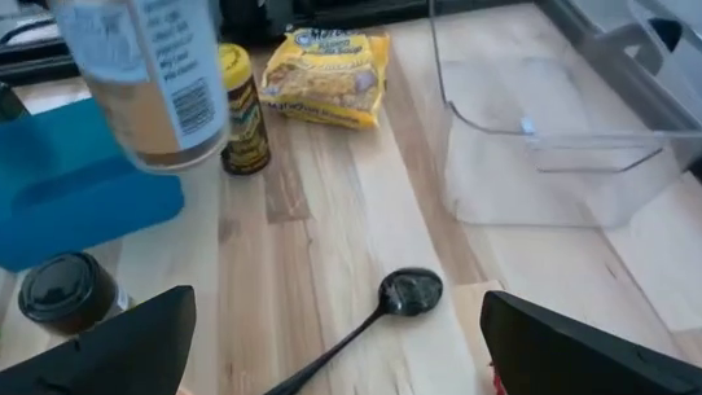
Numbering them 1 and 2 from the left in this photo, which gets number 1, the yellow ramen soup packet @ (323, 79) or the white label @ (96, 25)? -> the white label
If this shot were printed on clear film and looked at from the front, would the white label @ (96, 25) appear on the right or left of the lid @ (237, 69)? -> left
To crop this photo so the black spoon @ (412, 285) is cut out but the lid @ (237, 69) stays in, which side should be trimmed: left or right? -> right
If you guide a person sharing the camera's view toward the small round jar @ (70, 297) by clock directions, with 12 straight ahead, is it closer to 9 o'clock or 3 o'clock? -> 9 o'clock
Sliding the small round jar @ (70, 297) straight sideways in the image until it meets the yellow ramen soup packet @ (323, 79), which direction would it travel: left or right? -> right
If a photographer sorted just the lid @ (237, 69) and the small round jar @ (70, 297) into near and far layers, would the small round jar @ (70, 297) go in the background or the foreground? -> the foreground
